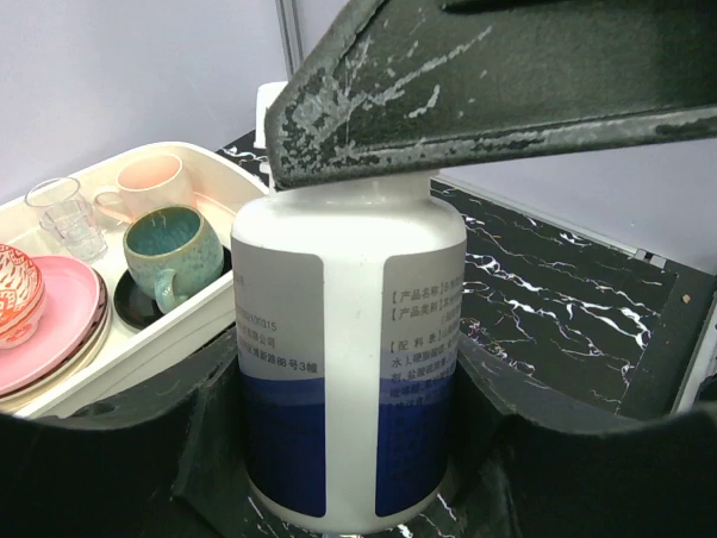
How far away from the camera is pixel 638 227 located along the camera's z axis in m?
0.620

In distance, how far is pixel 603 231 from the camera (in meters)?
0.653

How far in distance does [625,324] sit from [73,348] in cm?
59.3

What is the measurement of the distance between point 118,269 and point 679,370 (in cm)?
65.8

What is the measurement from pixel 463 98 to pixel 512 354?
0.457 meters

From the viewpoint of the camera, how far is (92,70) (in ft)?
1.953

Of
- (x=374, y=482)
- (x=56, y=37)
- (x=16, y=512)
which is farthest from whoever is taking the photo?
(x=56, y=37)

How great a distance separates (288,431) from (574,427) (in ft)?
0.170

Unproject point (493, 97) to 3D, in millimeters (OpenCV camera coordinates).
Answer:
(20, -26, 70)

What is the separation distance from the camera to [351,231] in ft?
0.260

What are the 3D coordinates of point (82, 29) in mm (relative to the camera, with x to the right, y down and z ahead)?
(-343, -299, 566)

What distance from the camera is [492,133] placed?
2.81 inches

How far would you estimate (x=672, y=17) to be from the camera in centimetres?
6.4

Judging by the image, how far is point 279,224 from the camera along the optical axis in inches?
3.24

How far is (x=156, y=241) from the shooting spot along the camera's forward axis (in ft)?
1.758

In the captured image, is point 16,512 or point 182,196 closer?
point 16,512

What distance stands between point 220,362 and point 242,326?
1.2 cm

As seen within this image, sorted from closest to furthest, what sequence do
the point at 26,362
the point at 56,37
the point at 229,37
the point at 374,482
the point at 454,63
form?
1. the point at 454,63
2. the point at 374,482
3. the point at 26,362
4. the point at 56,37
5. the point at 229,37

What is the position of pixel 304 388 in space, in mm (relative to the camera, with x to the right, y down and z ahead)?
(-10, 22, 87)

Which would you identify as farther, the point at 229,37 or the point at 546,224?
the point at 229,37

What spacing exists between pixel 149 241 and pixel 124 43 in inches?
11.42

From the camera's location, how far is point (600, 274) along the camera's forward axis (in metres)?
0.557
